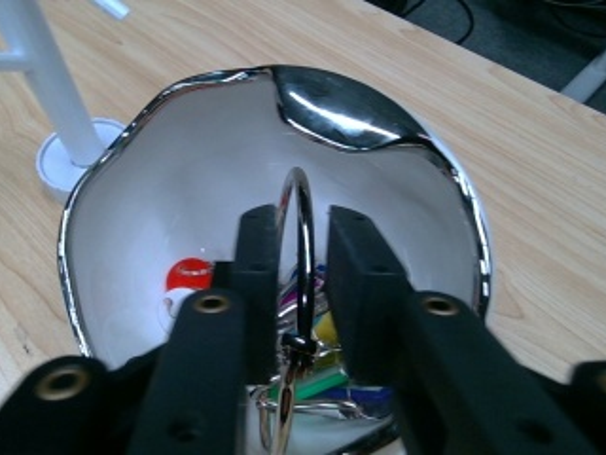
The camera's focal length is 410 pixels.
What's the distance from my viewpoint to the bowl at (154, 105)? approx. 13.9 cm
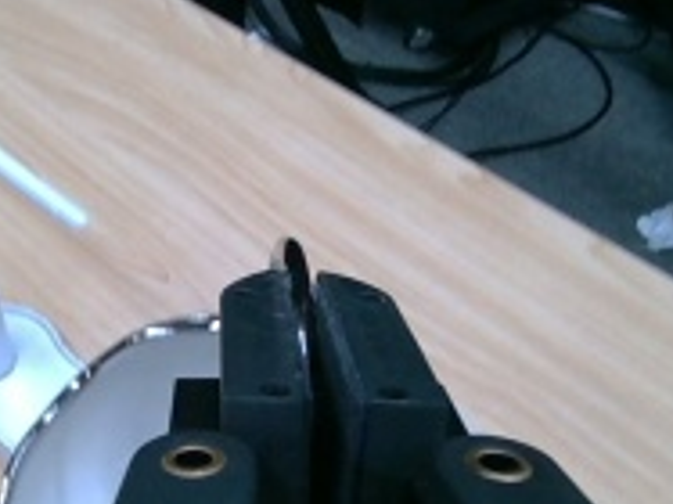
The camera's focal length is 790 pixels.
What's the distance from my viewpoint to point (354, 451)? approx. 7.9 cm
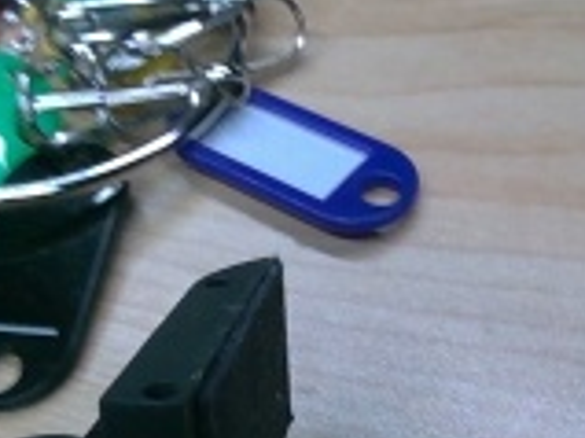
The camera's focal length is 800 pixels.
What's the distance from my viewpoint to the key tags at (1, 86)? approx. 15.2 cm
